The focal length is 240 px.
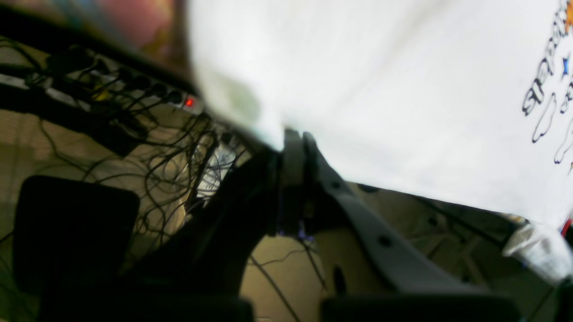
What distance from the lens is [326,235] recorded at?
0.09m

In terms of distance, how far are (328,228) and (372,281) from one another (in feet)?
0.10

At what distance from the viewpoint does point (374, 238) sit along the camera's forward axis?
0.212 feet

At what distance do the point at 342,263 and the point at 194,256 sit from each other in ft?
0.14

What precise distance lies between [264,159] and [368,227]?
51mm

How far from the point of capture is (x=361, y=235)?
6.5 centimetres

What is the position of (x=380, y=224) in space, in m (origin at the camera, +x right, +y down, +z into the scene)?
(0.026, 0.018, 0.070)

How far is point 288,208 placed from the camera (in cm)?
9.6

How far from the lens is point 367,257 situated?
0.06m

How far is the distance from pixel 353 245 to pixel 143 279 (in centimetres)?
5.1

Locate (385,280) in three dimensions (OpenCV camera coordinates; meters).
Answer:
(0.021, 0.026, 0.053)

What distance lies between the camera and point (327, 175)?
92 millimetres

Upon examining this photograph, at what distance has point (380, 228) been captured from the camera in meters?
0.07

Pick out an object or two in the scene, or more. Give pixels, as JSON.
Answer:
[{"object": "white cloth", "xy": [403, 90]}]

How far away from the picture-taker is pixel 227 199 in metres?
0.08
